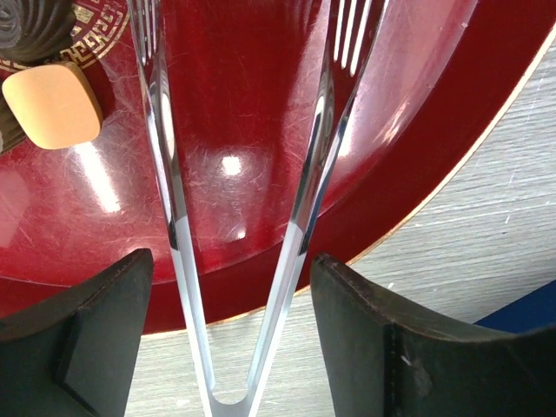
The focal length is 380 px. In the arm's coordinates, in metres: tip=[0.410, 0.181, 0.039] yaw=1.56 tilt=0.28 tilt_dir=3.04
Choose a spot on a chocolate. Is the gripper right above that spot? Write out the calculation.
Chocolate: at (22, 28)
Going straight down, the gripper lands at: (227, 225)
Offset right in the image ≈ -0.055 m
Offset up in the image ≈ 0.083 m
Image right, in the arm's axes = (cos(yaw), sin(yaw)) = (cos(1.56), sin(1.56)) = (0.011, 1.000)
Image up, in the arm's axes = (-sin(yaw), cos(yaw)) = (-1.000, 0.011)
Move = offset right × image right + offset up × image up = -0.055 × (0.011, 1.000) + 0.083 × (-1.000, 0.011) = (-0.084, -0.054) m
New position = tip + move = (0.410, 0.181) + (-0.084, -0.054) = (0.326, 0.127) m
Length of the move = √((-0.084)² + (-0.054)²) = 0.100 m
Lined up (within 0.02 m)? 0.100 ≥ 0.02, so no
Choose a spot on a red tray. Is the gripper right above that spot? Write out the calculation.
Red tray: at (1, 229)
Going straight down, the gripper lands at: (227, 225)
Offset right in the image ≈ -0.101 m
Offset up in the image ≈ 0.000 m
Image right, in the arm's axes = (cos(yaw), sin(yaw)) = (cos(1.56), sin(1.56)) = (0.011, 1.000)
Image up, in the arm's axes = (-sin(yaw), cos(yaw)) = (-1.000, 0.011)
Move = offset right × image right + offset up × image up = -0.101 × (0.011, 1.000) + 0.000 × (-1.000, 0.011) = (-0.001, -0.101) m
New position = tip + move = (0.410, 0.181) + (-0.001, -0.101) = (0.409, 0.080) m
Length of the move = √((-0.001)² + (-0.101)²) = 0.101 m
Lined up (within 0.02 m)? 0.101 ≥ 0.02, so no
